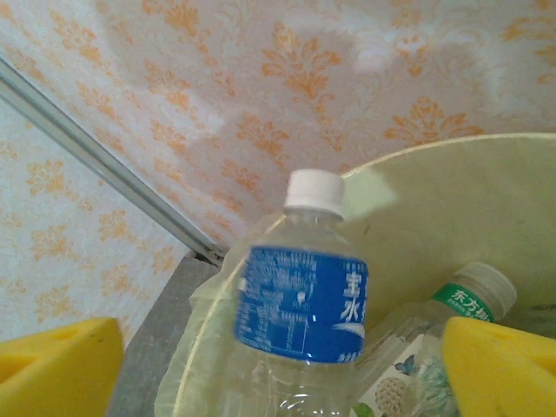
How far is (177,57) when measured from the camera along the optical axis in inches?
10.30

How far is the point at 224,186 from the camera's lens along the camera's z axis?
0.430 m

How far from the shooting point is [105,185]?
54.5cm

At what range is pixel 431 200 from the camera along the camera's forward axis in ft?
0.697

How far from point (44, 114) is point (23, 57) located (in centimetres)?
8.6

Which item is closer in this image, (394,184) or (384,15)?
(384,15)

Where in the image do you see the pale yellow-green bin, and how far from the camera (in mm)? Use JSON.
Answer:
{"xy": [434, 209], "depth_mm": 218}

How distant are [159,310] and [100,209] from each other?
21.4 centimetres

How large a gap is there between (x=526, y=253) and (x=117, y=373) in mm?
245

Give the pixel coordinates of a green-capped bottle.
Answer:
[469,300]

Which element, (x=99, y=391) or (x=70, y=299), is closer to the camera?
(x=99, y=391)

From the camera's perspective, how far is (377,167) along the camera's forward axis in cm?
19.9

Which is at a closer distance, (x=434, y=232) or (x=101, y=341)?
(x=101, y=341)

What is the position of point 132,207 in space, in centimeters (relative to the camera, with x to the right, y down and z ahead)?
(-25.8, 0.3, 58.5)

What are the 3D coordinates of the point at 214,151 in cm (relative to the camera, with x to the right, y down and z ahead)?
(-7.2, -5.8, 36.4)

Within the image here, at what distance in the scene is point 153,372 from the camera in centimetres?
54.8

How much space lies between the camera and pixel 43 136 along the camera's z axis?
18.56 inches

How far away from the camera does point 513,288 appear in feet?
0.770

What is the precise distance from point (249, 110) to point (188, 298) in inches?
17.24
